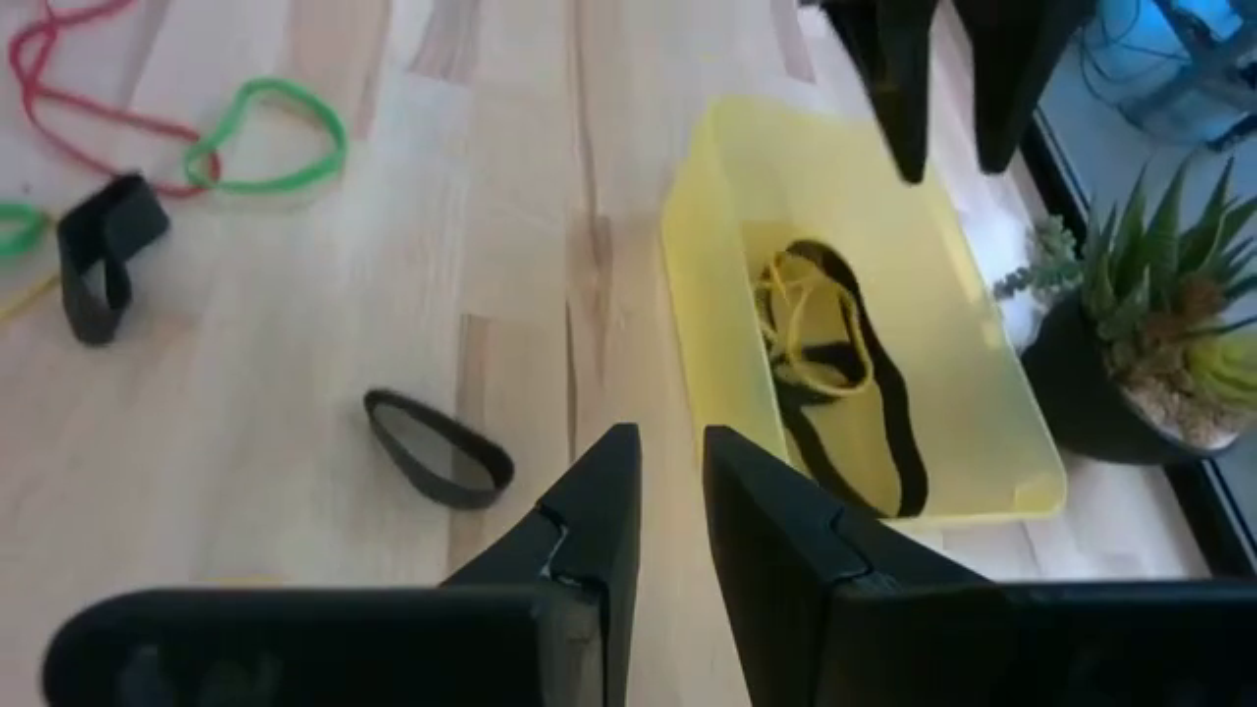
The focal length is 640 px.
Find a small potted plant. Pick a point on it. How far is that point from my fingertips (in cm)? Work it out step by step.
Where the fingertips would meet: pixel (687, 458), depth ~ 10.9 cm
Small potted plant: pixel (1142, 354), depth ~ 28.9 cm
Ahead = object depth - fingertip depth = 28.9 - 10.9 = 18.0 cm
Right of the fingertips ~ 22.5 cm
Down from the fingertips ~ -1.6 cm
Straight-line distance = sqrt(ahead**2 + right**2 + down**2) = sqrt(18.0**2 + 22.5**2 + (-1.6)**2) = 28.9 cm
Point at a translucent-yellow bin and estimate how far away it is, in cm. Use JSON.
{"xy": [788, 177], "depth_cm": 32.0}
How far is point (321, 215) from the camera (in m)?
0.253
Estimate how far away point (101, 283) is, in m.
0.201
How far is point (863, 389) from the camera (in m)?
0.305
